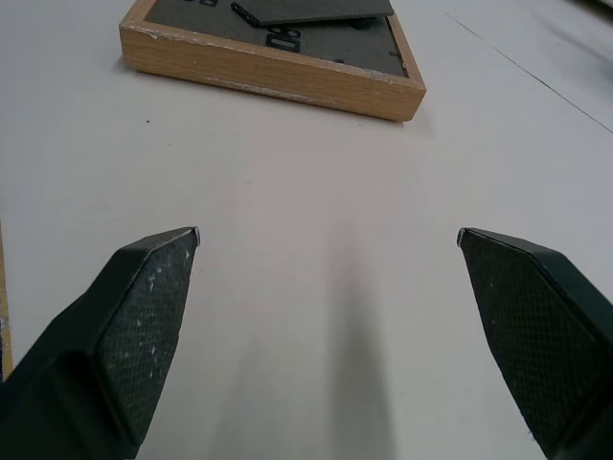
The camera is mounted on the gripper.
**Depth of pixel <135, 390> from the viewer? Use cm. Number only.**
6.5

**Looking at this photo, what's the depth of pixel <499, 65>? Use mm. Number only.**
306

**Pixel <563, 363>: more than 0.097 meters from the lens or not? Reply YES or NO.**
NO

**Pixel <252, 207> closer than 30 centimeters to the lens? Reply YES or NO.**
YES

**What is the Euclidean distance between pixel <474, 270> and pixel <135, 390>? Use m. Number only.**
0.080

